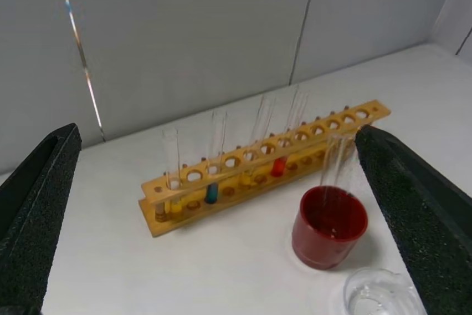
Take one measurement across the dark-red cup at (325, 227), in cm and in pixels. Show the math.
Physical span ~ 10.9 cm
Edges: (305, 263), (346, 192)
Apparent span = sqrt((346 - 305)**2 + (263 - 192)**2) = 82 px
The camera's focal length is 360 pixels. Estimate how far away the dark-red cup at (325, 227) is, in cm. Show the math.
Depth = focal length * physical span / apparent span = 360 * 10.9 / 82 = 47.9 cm
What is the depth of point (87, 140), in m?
0.651
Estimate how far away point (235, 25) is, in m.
0.613
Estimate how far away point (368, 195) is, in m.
0.564
